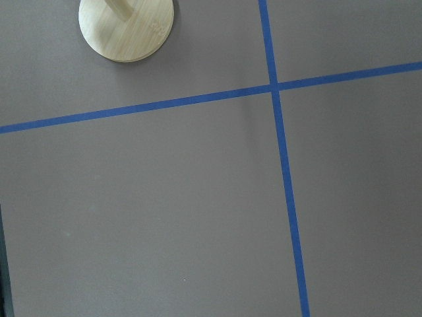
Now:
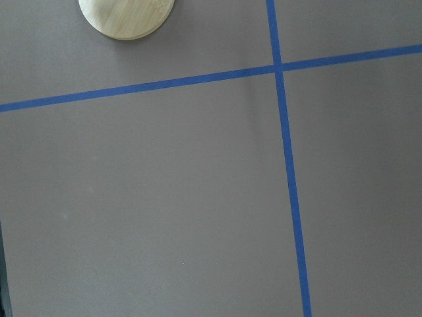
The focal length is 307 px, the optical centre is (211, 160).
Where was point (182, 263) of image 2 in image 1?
[183, 279]
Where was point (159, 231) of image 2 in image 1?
[160, 248]
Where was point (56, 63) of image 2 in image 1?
[58, 85]
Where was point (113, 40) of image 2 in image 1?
[114, 62]
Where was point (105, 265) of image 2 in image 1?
[108, 282]
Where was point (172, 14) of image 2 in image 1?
[170, 37]
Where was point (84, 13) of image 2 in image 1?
[85, 37]
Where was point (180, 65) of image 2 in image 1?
[179, 85]
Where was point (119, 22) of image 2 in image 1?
[119, 45]
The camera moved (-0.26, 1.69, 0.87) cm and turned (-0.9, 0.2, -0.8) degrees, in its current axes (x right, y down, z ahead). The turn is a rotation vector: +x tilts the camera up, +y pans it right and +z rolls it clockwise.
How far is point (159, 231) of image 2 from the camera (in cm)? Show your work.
Match in image 1: (160, 248)
Lens distortion: small
With the camera's turn undone = (160, 248) rotated by (0.9, -0.2, 0.8) degrees = (158, 242)
Disparity in y = 242 - 231 = 11 px
Pixels from centre = 242 - 160 = 82 px
Depth = (focal length * move down - pixels from centre * move ahead) / disparity = (307 * 1.69 - 82 * 0.87) / 11 = (518.83 - 71.34) / 11 = 447.49 / 11 = 40.7 cm
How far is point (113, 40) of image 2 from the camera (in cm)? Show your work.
Match in image 1: (114, 62)
Lens distortion: small
With the camera's turn undone = (114, 62) rotated by (0.9, -0.2, 0.8) degrees = (114, 55)
Disparity in y = 55 - 40 = 15 px
Pixels from centre = 55 - 160 = -105 px
Depth = (focal length * move down - pixels from centre * move ahead) / disparity = (307 * 1.69 - (-105) * 0.87) / 15 = (518.83 - (-91.35)) / 15 = 610.18 / 15 = 40.7 cm
